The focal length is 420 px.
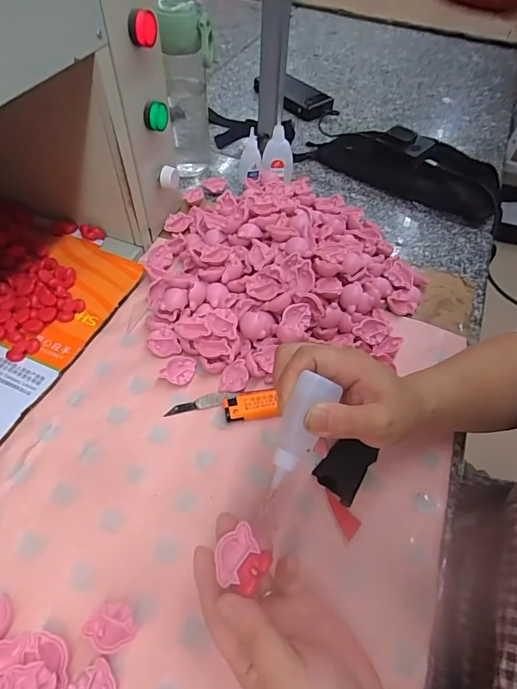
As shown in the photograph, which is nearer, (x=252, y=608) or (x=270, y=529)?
(x=252, y=608)

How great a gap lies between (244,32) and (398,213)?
0.632 metres

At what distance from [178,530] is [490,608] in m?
0.254

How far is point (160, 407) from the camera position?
39.9 cm

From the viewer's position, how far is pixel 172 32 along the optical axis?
18.19 inches

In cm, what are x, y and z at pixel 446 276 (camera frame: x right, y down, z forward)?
(23.2, -8.4, 51.7)

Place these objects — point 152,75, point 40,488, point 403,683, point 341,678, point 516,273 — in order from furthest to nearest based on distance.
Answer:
point 516,273 > point 152,75 > point 40,488 > point 403,683 > point 341,678

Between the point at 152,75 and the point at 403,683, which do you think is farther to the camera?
the point at 152,75

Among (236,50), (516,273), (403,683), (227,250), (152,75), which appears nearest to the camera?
(403,683)

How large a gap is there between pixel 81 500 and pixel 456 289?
18.14 inches

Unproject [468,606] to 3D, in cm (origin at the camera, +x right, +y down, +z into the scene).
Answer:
(17.0, 21.3, 34.0)

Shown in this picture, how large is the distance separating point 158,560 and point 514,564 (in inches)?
9.90

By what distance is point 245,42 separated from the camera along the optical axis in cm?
89.2

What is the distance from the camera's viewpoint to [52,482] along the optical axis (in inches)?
13.58

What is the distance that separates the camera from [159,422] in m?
0.386

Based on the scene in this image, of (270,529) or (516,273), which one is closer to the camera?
(270,529)

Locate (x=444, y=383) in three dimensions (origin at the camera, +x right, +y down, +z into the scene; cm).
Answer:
(14.5, 3.0, 32.6)

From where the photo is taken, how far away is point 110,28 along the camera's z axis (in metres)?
0.349

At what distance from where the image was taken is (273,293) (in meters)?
0.434

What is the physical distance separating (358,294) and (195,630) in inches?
13.02

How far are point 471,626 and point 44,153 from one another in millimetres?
579

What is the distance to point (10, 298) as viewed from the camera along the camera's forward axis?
0.438m

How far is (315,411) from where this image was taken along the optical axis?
0.252 metres
